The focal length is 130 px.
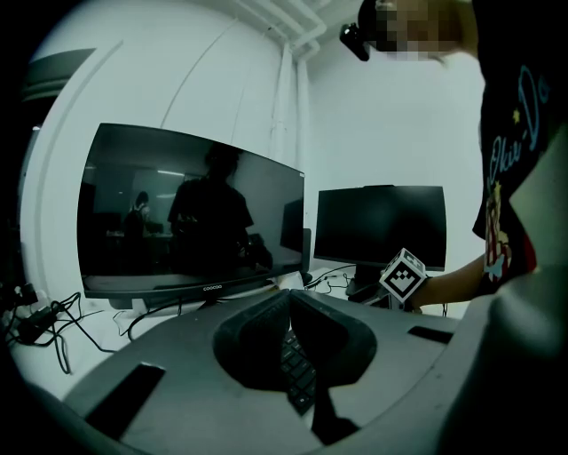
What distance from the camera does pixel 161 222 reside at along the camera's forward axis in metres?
0.214

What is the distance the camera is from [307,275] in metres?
0.618

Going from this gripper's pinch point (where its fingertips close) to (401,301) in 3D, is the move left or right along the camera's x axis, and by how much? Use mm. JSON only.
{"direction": "right", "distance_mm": 204}

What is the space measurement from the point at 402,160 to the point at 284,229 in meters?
0.703

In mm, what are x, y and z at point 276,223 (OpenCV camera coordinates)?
(-30, -8, 406)

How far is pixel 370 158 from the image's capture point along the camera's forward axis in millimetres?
625

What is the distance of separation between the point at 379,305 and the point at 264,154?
76.6 cm

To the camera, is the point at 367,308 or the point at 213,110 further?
the point at 213,110

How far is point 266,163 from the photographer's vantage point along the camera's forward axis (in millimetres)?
376

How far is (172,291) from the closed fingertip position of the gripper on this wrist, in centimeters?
29.2

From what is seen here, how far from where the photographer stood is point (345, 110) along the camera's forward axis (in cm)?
69.5

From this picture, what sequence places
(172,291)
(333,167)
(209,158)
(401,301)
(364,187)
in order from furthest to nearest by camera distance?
1. (333,167)
2. (364,187)
3. (209,158)
4. (172,291)
5. (401,301)

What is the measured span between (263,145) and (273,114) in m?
0.248

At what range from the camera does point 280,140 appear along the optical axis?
0.613 meters

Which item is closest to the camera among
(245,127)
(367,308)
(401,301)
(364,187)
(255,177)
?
(367,308)

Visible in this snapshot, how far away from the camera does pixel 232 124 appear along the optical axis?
527 millimetres

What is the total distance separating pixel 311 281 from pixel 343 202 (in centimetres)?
39.8

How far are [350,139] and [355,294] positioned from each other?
831mm

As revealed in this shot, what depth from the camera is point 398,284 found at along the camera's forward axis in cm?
19.3

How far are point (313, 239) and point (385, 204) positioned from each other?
1.421ft

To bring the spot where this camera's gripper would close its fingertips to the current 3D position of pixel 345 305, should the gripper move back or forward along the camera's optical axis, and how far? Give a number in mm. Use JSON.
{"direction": "back", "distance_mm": 39}

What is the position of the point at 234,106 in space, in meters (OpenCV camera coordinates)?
(-0.260, -0.608, 0.520)

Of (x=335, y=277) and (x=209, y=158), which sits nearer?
(x=209, y=158)

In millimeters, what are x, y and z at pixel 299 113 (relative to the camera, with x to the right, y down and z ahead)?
(95, -806, 791)

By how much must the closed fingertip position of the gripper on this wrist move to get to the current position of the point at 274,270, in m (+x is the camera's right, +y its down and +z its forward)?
(-0.044, 0.086, 0.296)

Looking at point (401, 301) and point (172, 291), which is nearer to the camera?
point (401, 301)

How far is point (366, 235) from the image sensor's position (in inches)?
19.40
